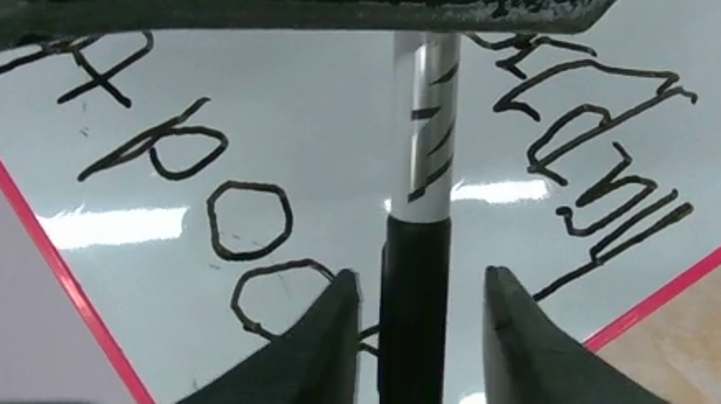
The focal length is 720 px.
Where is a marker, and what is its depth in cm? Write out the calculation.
Position in the image: (424, 51)
Endpoints: (386, 237), (449, 240)
Size in the image = √((449 - 386)² + (240 - 237)²) = 63 px
True size ≈ 1.0 cm
Distance from the camera = focal length × true size / size in the image = 720 × 1.0 / 63 = 11.4 cm
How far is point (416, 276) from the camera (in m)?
0.116
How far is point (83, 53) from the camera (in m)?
0.286
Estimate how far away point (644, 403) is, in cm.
8.5
